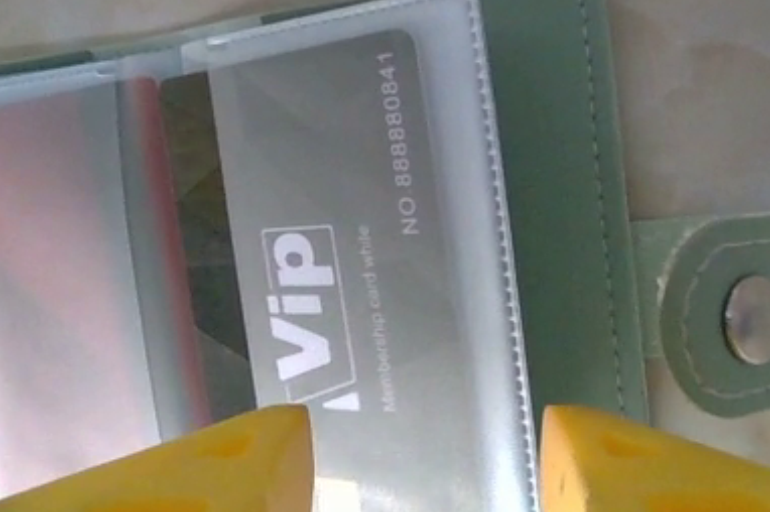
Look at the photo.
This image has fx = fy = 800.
Query: Moving the grey card at (353, 228) toward the dark strip at (188, 238): is that a move to the left or to the right in this view? Format: JSON
Result: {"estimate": "left"}
Query: Given that the dark strip at (188, 238) won't move, must the reddish card at (31, 259) go left or right to reach it? Format: JSON
Result: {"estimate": "right"}
